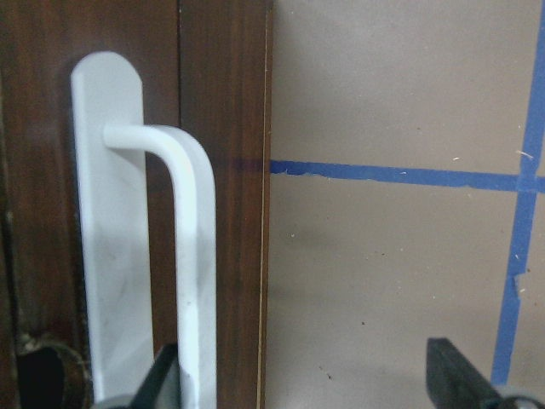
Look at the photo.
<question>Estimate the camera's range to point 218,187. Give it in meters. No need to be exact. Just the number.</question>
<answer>0.21</answer>
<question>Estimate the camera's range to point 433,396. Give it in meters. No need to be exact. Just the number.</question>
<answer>0.14</answer>
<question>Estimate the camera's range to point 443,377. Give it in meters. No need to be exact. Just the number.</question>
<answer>0.13</answer>
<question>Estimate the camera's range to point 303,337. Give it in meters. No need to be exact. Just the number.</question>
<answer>0.29</answer>
